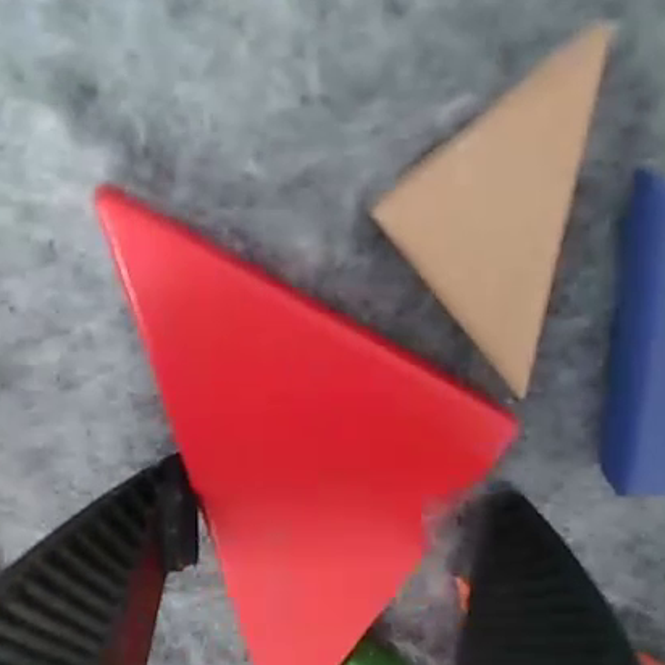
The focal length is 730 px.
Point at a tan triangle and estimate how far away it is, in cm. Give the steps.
Position in the image: (507, 238)
Endpoints: (407, 172), (569, 212)
Size in pixels = √((569 − 407)² + (212 − 172)²) = 167 px
Real size ≈ 2.1 cm
Distance = focal length × real size / size in pixels = 730 × 2.1 / 167 = 9.2 cm
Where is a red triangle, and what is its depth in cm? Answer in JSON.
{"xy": [304, 430], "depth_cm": 10.5}
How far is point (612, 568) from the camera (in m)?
0.122
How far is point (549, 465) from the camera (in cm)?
11.5
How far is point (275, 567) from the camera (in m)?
0.114
